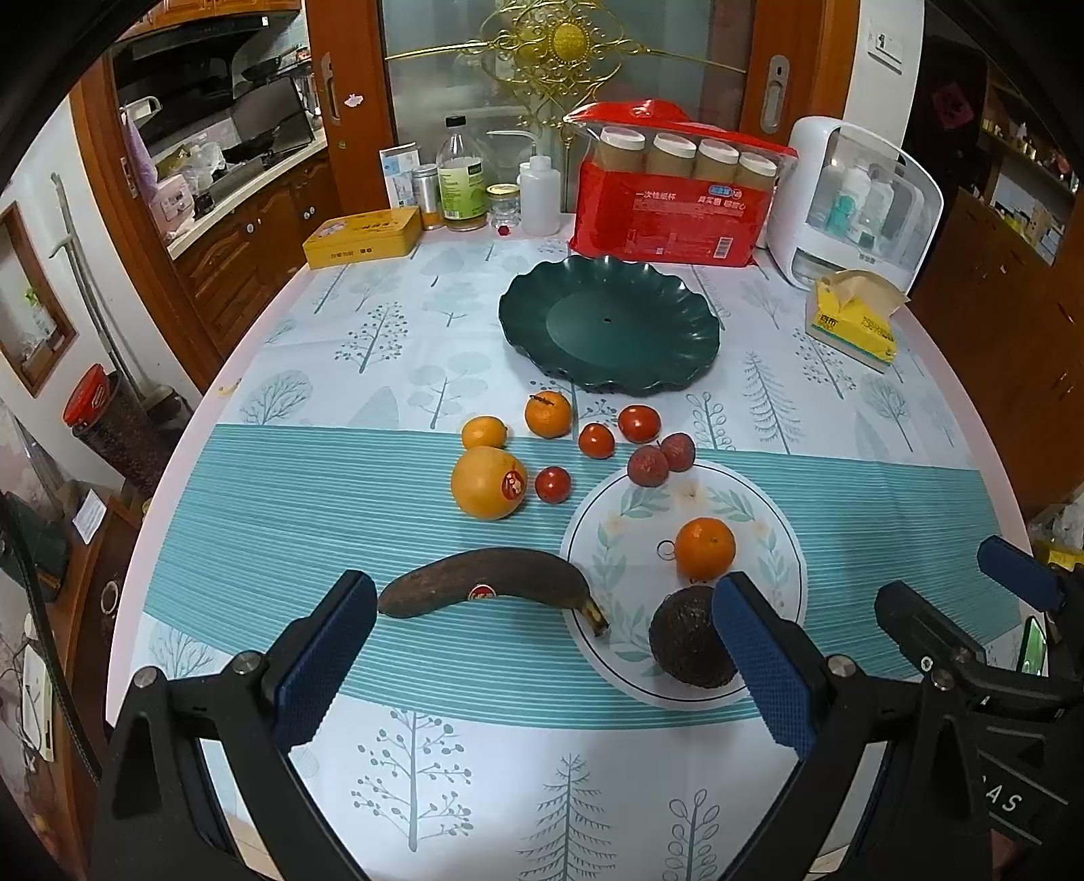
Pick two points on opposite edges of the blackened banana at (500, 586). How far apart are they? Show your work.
True size ≈ 12.7 cm
Endpoints: (397, 577), (589, 594)
Apparent size = √((589 − 397)² + (594 − 577)²) = 193 px
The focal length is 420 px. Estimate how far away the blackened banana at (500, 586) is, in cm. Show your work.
Distance from the camera = focal length × true size ÷ apparent size = 420 × 12.7 ÷ 193 = 27.6 cm
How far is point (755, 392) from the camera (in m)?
0.390
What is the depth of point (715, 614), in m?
0.107
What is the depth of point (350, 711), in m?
0.225
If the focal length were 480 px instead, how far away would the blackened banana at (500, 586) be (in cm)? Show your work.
Distance from the camera = focal length × true size ÷ apparent size = 480 × 12.7 ÷ 193 = 31.6 cm
